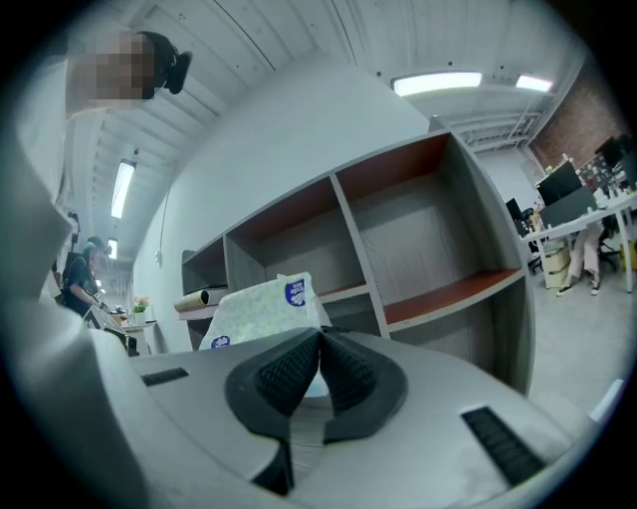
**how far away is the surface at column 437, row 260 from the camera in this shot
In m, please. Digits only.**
0.287

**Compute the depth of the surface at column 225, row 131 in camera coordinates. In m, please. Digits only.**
0.821

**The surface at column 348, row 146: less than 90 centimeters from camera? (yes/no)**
yes

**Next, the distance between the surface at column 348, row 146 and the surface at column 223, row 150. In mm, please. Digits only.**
840

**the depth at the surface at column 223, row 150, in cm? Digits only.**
74.9

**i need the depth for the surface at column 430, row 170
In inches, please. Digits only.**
11.8

